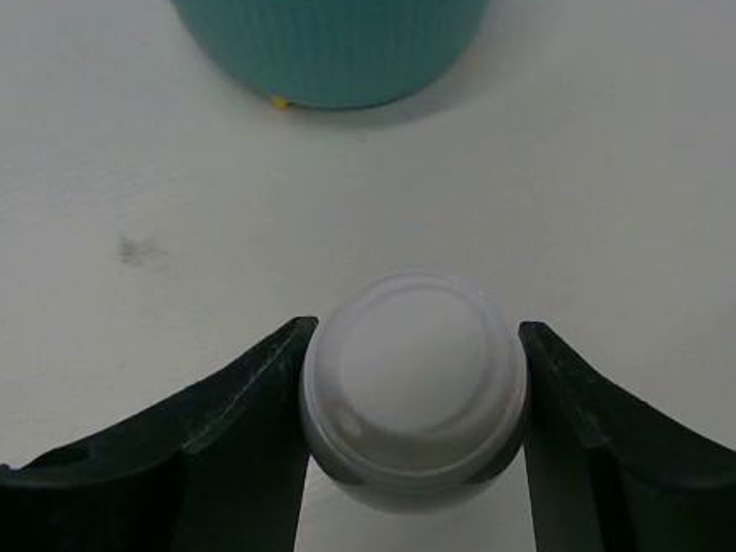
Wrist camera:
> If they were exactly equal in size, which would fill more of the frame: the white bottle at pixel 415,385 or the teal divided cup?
The white bottle
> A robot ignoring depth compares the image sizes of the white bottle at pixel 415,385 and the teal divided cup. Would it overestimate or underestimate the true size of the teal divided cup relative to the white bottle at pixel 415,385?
Underestimate
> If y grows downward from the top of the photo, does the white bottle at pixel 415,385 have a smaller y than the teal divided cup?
No
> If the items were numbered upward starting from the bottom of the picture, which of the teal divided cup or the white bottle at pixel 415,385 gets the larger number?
The teal divided cup
